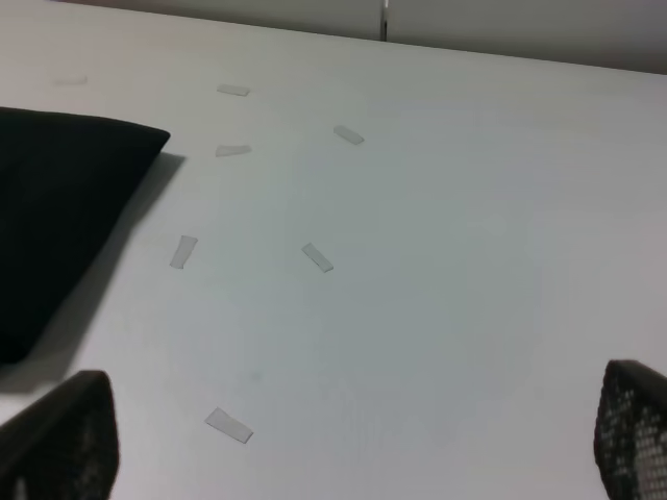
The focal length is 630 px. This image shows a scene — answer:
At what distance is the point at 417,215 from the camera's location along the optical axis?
481 mm

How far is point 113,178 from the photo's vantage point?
1.504 ft

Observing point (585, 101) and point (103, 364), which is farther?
point (585, 101)

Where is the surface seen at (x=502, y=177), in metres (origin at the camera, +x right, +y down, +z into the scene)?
(0.138, -0.062, 0.506)

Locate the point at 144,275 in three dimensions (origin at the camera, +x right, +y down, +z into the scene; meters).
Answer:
(-0.132, 0.015, 0.447)

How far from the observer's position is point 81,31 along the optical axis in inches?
27.02

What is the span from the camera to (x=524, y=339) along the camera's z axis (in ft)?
1.321

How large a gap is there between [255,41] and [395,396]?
17.12 inches

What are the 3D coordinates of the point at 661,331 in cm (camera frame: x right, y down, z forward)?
(21.0, 4.9, 40.3)

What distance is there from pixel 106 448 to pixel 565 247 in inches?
15.75

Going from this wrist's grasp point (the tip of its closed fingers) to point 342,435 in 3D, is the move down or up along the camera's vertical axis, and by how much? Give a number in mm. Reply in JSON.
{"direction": "down", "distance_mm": 74}

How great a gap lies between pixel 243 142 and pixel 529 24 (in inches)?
12.23

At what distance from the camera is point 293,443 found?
14.11 inches

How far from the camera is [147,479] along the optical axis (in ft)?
1.137

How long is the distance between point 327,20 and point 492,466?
501 mm

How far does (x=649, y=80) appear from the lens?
586 mm

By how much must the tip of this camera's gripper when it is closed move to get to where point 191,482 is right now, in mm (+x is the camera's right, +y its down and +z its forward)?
(-81, 94, 225)

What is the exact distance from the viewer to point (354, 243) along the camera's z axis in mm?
463

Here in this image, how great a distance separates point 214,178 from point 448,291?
214 millimetres

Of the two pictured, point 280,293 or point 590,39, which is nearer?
point 280,293

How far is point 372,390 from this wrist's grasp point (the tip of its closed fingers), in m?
0.267

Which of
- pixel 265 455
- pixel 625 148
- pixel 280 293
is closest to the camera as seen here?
pixel 265 455

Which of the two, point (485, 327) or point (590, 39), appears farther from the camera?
point (590, 39)

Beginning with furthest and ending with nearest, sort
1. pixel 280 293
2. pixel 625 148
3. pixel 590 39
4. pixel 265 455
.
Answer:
pixel 590 39 > pixel 625 148 > pixel 280 293 > pixel 265 455

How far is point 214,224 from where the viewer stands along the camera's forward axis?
0.480m

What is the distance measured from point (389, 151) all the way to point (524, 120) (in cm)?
12.6

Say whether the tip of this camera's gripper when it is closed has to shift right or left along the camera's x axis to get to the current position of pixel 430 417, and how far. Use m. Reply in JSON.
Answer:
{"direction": "right", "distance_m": 0.054}
